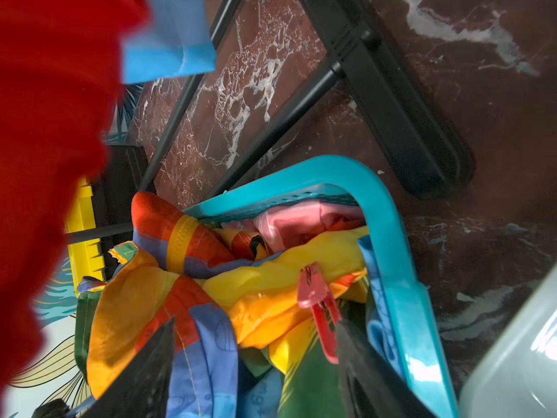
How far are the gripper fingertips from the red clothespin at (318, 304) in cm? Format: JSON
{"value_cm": 4.2}
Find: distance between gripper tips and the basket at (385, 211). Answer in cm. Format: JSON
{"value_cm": 7.5}
